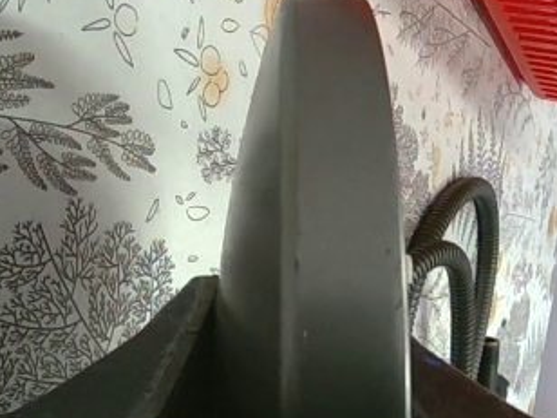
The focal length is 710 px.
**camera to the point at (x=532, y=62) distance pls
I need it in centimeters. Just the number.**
47.7

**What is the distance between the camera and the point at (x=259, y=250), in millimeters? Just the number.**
89

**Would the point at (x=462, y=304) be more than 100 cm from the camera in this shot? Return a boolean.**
false

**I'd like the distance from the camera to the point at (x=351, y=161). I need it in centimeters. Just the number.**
8.3

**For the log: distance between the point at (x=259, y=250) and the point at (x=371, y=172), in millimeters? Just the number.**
18

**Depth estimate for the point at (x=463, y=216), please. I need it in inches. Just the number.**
18.4

